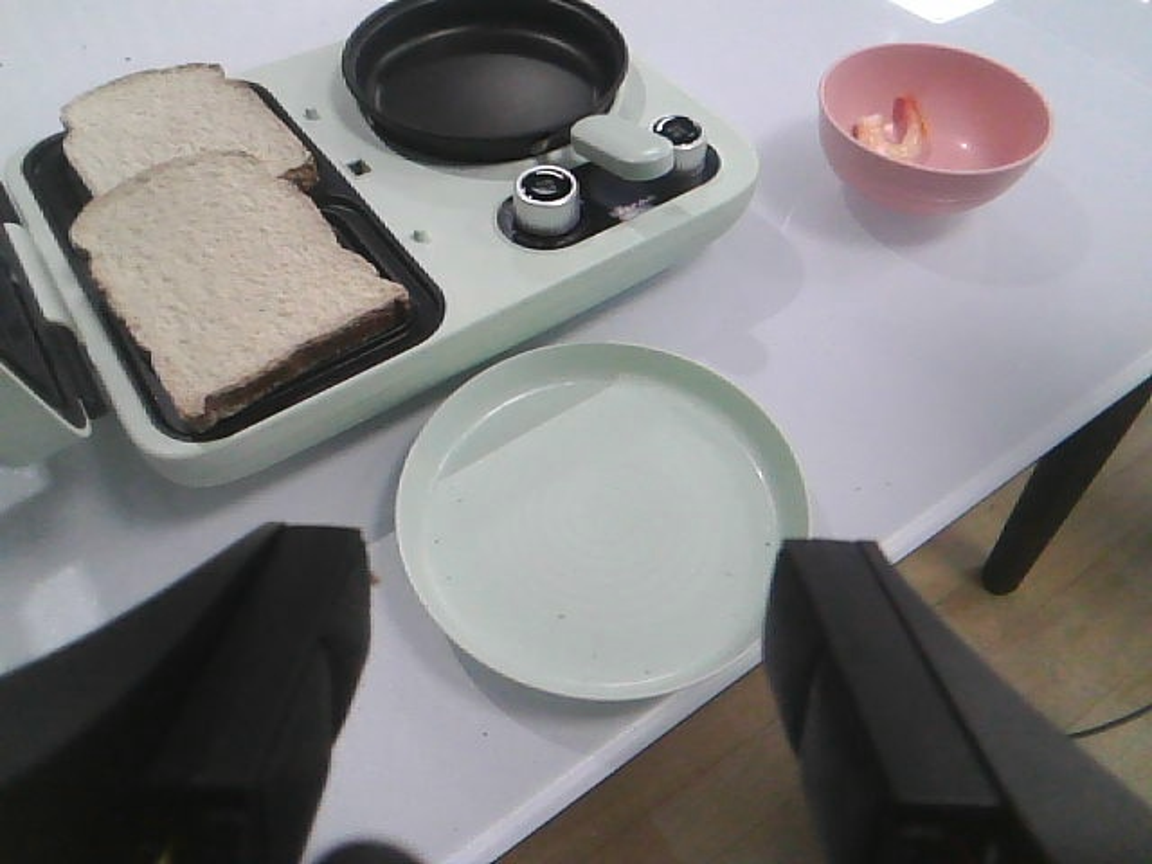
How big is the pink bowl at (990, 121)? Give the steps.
Actual span ≈ 13.2 cm
Opposite edges: (821, 127), (1050, 127)
Apparent span = 1050 - 821 = 229 px
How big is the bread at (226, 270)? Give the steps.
Actual span ≈ 9.8 cm
Opposite edges: (126, 327), (322, 218)
Apparent span = √((322 - 126)² + (327 - 218)²) = 224 px
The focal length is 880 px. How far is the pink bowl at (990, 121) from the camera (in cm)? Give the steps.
Distance from the camera = focal length · actual span / apparent span = 880 · 13.2 / 229 = 50.7 cm
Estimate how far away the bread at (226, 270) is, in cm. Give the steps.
Distance from the camera = focal length · actual span / apparent span = 880 · 9.8 / 224 = 38.5 cm
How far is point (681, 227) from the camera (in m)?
0.456
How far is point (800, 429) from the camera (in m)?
0.446
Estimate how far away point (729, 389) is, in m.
0.434
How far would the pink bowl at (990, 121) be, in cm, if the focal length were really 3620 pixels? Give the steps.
Distance from the camera = focal length · actual span / apparent span = 3620 · 13.2 / 229 = 208.7 cm
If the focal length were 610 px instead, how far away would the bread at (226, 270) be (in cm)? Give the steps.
Distance from the camera = focal length · actual span / apparent span = 610 · 9.8 / 224 = 26.7 cm
